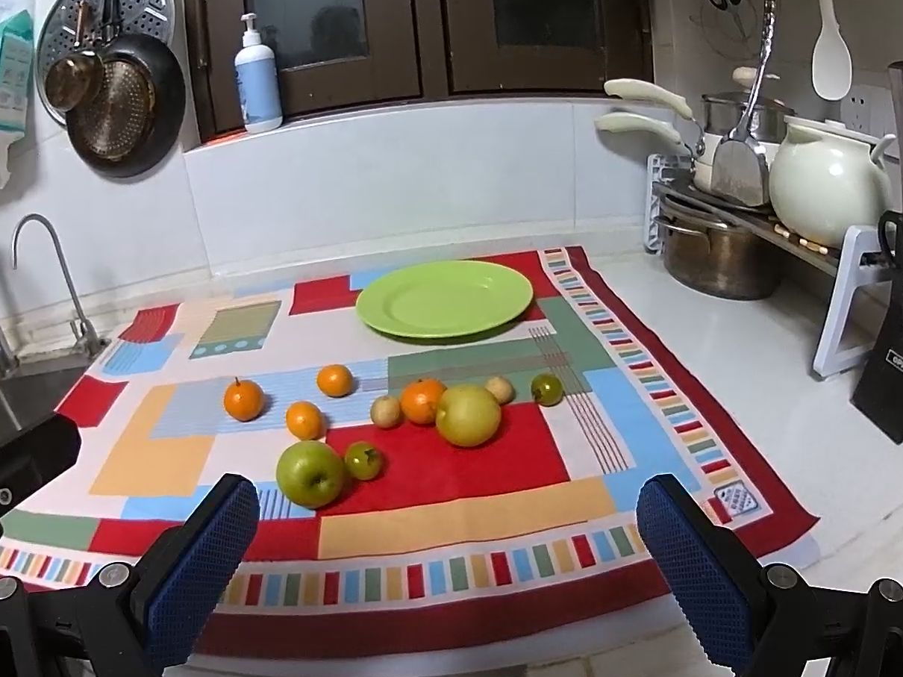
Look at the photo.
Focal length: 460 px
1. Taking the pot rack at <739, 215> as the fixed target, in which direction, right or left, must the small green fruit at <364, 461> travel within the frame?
Right
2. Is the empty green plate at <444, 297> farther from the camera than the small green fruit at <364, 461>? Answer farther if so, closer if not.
Farther
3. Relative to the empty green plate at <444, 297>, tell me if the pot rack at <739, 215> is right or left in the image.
Right
